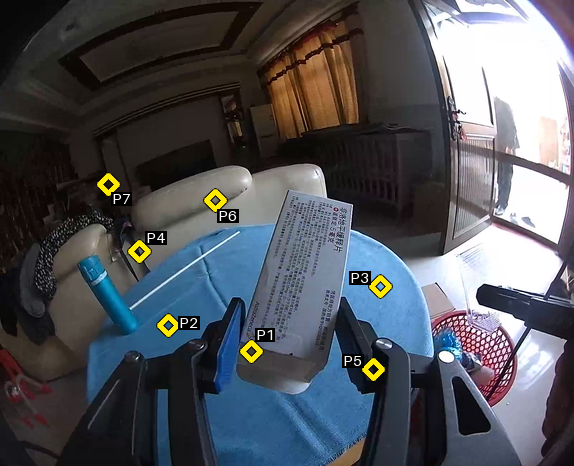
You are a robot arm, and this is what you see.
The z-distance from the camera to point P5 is 6.8 cm.
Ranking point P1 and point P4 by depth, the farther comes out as point P4.
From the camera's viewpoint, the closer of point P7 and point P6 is point P6.
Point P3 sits 44.1 cm from the camera.
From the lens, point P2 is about 45.2 cm away.
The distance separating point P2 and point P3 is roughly 49.7 cm.
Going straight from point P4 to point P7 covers 390.0 cm.
